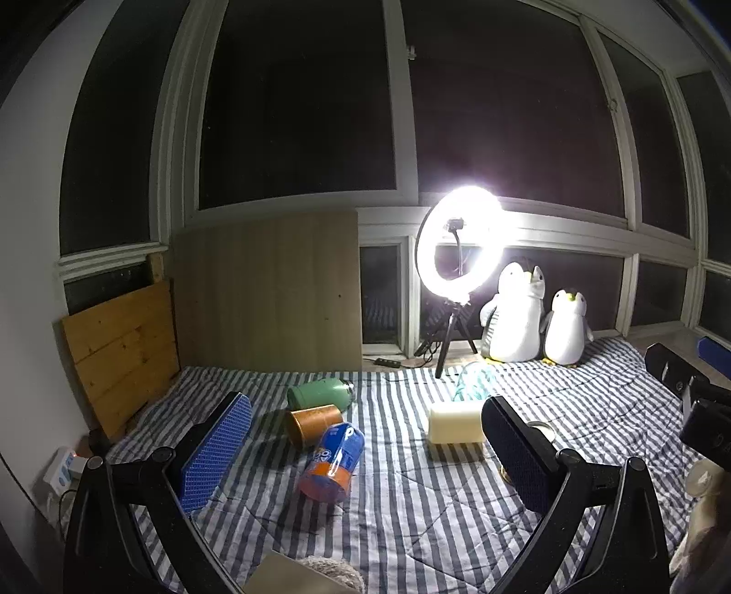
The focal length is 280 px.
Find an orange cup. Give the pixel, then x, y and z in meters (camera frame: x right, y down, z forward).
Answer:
(314, 424), at (-0.085, 0.184, 0.426)

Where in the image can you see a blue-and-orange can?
(333, 462)

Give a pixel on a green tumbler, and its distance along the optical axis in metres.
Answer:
(320,393), 0.509 metres

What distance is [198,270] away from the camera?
700 millimetres

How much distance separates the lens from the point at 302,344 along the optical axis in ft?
2.304

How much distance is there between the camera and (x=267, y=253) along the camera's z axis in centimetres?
68.9

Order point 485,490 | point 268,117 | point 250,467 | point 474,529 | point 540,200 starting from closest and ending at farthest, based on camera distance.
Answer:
point 474,529 < point 485,490 < point 250,467 < point 268,117 < point 540,200

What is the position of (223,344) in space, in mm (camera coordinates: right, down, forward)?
(-400, 94, 709)

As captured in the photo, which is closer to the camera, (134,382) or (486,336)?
(134,382)

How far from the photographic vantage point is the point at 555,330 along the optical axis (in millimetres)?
653

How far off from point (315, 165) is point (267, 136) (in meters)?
0.184

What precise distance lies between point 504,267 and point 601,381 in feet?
1.430

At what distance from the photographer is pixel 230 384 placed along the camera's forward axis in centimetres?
63.2

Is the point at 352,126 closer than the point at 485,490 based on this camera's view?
No

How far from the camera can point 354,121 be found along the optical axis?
651 millimetres

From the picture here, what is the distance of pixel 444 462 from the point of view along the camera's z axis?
0.394 metres

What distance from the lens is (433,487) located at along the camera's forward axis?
346mm

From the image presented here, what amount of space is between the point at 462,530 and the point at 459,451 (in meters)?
0.163

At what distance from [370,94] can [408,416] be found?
2.725 feet

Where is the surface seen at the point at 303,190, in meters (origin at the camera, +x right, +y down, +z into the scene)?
(-0.174, -0.331, 0.707)
